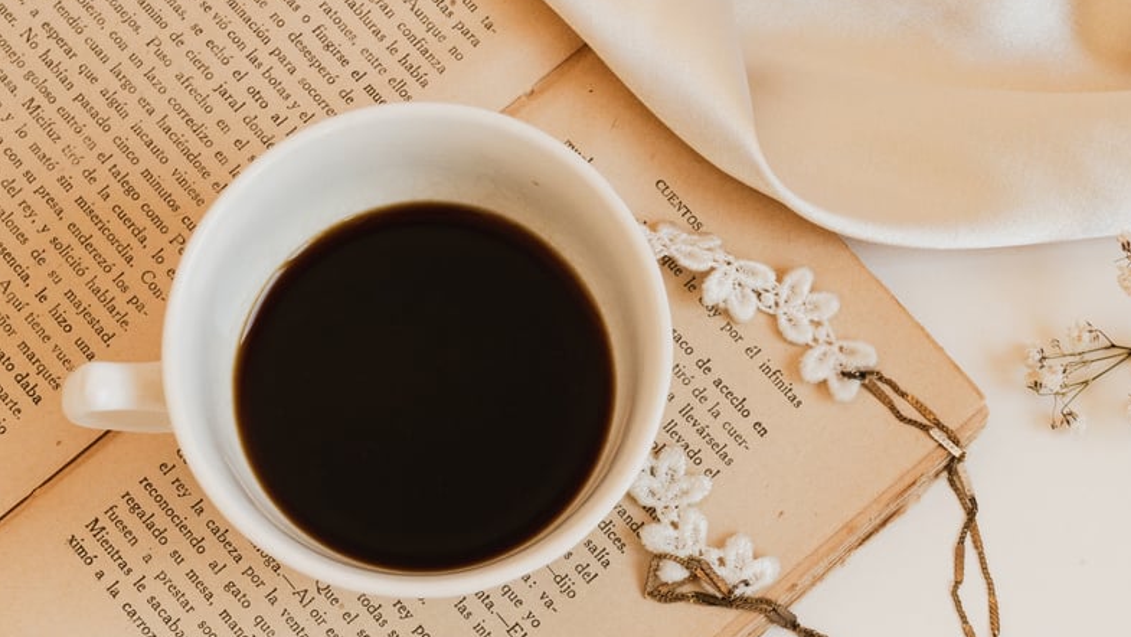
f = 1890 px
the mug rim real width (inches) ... 4
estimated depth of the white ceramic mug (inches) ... 14
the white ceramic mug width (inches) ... 3
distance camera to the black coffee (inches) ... 14
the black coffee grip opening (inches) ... 3
